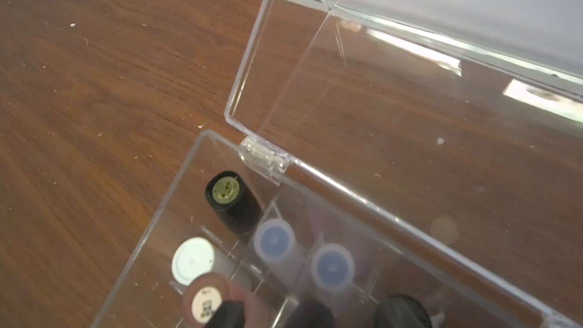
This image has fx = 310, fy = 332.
Is the statement 'the white tube @ (193, 259) is to the left of the gripper, as the camera sees it' false or true?
a: false
b: true
b: true
Does hugging the right side of the frame give less or more clearance from the white tube @ (193, 259) than hugging the left side?
a: less
b: more
b: more
